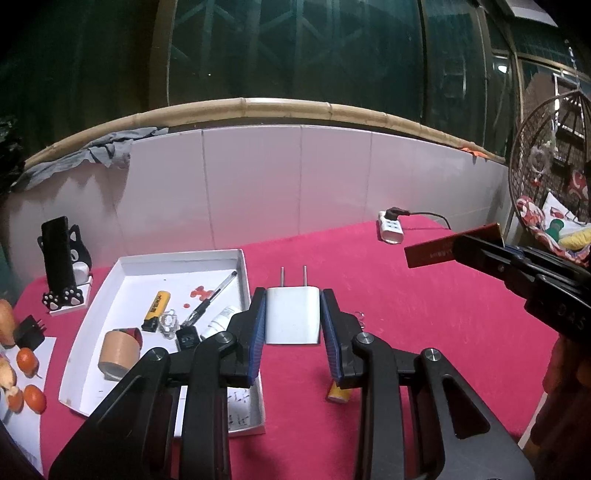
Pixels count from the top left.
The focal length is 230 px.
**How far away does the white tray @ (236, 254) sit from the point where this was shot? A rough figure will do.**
About 41 cm

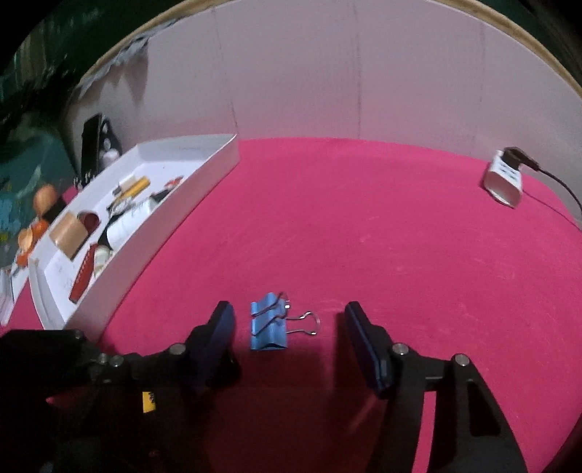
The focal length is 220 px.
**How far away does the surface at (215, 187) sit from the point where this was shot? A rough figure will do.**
About 25 cm

